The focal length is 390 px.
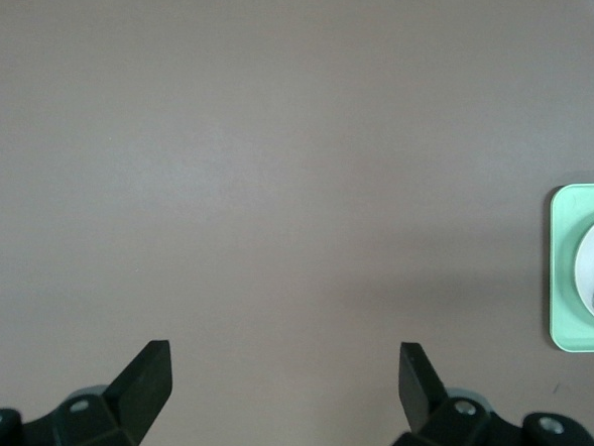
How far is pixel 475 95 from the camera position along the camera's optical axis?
23.43 inches

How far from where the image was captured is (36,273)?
2.115 ft

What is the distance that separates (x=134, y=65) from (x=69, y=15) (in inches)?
5.08

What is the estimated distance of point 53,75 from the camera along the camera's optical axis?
2.057ft

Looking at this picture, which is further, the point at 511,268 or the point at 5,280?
the point at 5,280

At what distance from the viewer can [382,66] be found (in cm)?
60.1

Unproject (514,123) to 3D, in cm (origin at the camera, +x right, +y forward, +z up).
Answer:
(34.0, 59.4, 15.5)

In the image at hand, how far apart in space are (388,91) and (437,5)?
0.15 meters

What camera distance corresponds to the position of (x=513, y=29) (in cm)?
58.7

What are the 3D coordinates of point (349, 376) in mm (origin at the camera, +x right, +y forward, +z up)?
(85, 625, -247)

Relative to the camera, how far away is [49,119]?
0.63 m

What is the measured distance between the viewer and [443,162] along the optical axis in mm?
603

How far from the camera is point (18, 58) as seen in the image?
628mm

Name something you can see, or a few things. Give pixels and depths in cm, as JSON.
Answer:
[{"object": "plate", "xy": [587, 270], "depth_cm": 59.0}]

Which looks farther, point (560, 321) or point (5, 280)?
point (5, 280)

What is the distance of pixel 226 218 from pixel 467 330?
0.42 meters

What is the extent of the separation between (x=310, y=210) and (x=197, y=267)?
0.665ft
